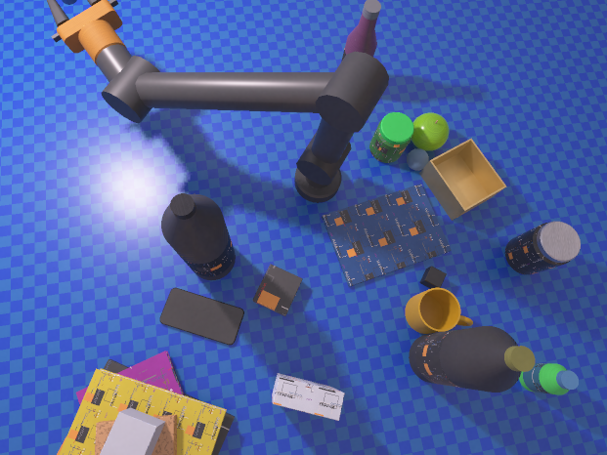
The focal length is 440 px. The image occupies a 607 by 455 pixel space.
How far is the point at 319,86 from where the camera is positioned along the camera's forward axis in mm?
579

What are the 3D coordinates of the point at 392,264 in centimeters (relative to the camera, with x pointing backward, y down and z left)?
(-86.4, 7.2, -17.5)

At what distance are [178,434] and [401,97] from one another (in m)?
0.806

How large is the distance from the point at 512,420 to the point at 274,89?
71.8 centimetres

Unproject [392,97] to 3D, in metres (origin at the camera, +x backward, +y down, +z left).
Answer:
(-0.984, -0.293, -0.200)

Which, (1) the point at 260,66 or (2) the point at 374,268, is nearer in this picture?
(2) the point at 374,268

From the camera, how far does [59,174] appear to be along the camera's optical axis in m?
0.876

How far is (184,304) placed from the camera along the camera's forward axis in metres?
0.814

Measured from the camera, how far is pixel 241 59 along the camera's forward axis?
0.983 meters

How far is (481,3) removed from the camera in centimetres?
107.9

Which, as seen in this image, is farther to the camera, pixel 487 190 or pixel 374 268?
pixel 487 190

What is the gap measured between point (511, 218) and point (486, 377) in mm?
453

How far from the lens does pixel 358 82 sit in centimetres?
55.6

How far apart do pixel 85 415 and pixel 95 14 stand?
2.129ft

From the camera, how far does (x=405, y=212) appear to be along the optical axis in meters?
0.898

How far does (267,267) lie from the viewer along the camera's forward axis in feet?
2.801

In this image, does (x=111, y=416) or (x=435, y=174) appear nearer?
(x=111, y=416)
